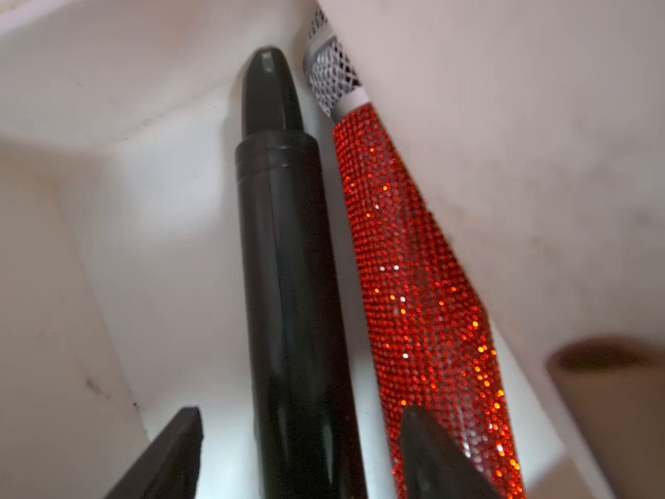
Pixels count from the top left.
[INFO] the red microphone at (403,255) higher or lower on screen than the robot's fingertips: higher
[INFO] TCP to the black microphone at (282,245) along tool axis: 1.3 in
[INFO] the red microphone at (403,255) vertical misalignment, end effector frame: up 1.4 in
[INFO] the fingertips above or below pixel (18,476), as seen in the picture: above
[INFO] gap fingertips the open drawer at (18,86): 4.6 in
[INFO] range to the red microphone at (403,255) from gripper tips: 2.1 in
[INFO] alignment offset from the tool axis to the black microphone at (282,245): left 0.2 in; up 1.3 in
